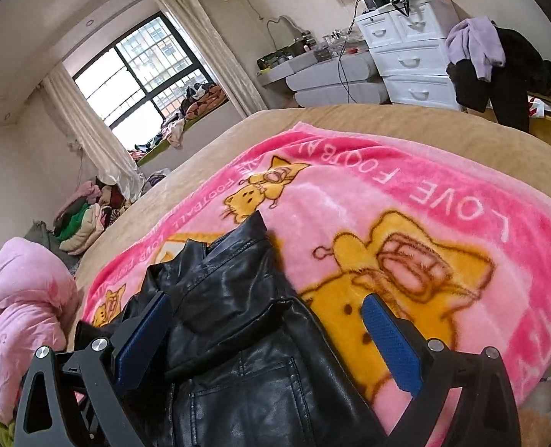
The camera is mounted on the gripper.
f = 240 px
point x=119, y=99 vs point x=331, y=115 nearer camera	Point x=331, y=115
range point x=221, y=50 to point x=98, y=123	1.7 meters
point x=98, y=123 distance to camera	2.0 meters
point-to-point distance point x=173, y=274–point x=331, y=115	0.7 meters
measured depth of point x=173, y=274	0.4 meters
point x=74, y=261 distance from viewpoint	1.6 meters
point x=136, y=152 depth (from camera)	2.5 meters
